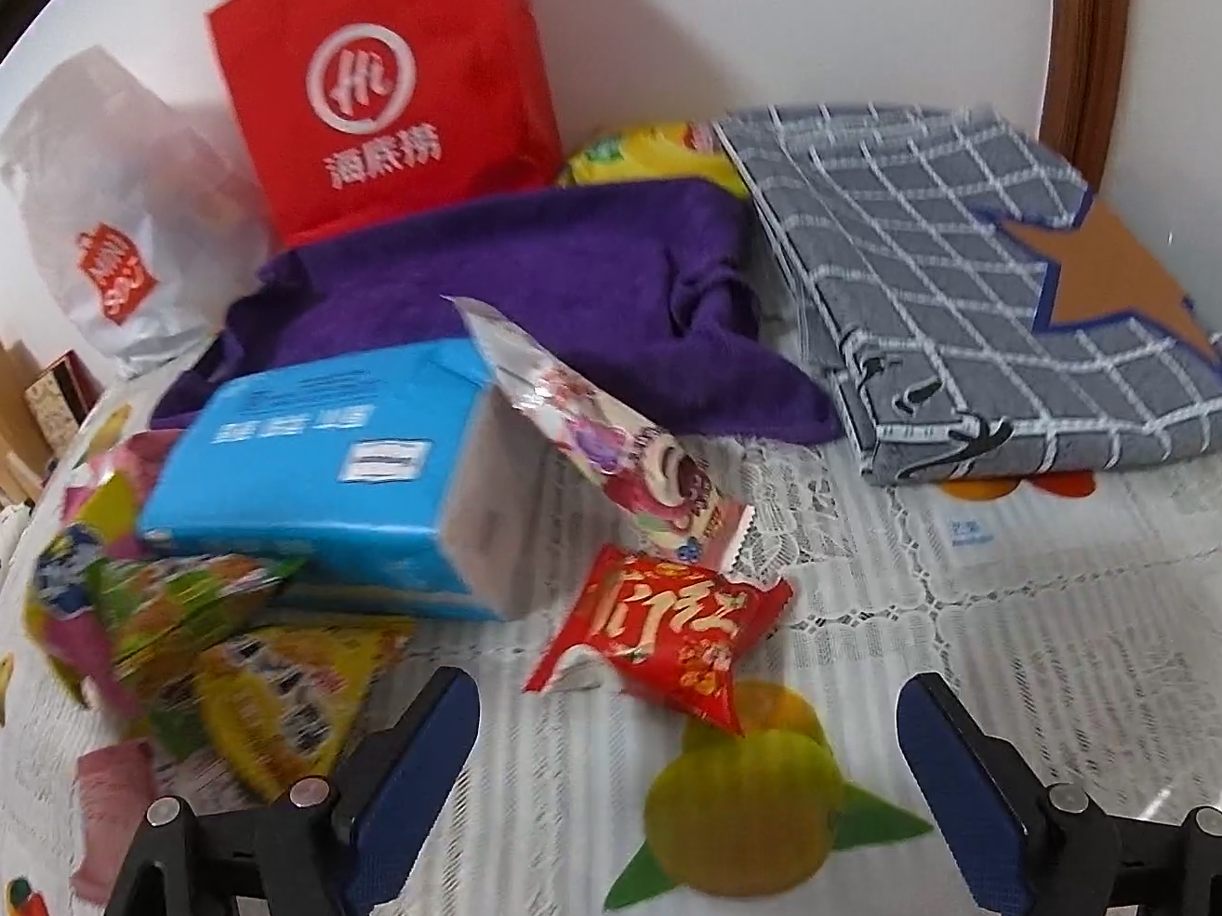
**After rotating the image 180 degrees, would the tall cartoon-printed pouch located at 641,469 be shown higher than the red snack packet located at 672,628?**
no

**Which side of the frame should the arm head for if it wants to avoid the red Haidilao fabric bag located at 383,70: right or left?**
right

